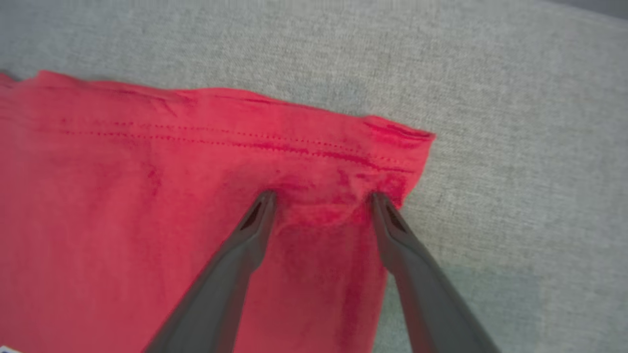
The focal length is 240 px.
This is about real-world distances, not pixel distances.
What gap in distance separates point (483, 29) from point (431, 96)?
1.58 inches

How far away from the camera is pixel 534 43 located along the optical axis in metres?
0.108

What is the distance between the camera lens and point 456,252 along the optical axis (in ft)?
0.355

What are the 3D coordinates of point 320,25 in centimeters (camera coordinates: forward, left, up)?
(11.7, -0.3, 7.3)

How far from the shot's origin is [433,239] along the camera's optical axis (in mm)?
108

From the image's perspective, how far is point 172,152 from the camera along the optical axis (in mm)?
107

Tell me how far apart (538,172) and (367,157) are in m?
0.079

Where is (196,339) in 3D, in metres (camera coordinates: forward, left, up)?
(0.053, 0.026, -0.037)

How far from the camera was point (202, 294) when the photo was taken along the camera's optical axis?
6.0 centimetres

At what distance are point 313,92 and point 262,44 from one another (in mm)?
35

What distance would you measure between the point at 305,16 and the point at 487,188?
119 mm

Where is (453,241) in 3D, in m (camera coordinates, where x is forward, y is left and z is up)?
(0.108, -0.064, -0.030)

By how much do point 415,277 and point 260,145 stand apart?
3.06 inches

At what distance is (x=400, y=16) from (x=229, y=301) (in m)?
0.137

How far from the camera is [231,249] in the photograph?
0.242ft

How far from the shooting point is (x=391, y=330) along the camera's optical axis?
0.103 metres

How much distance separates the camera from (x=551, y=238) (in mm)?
104

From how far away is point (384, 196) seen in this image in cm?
10.2
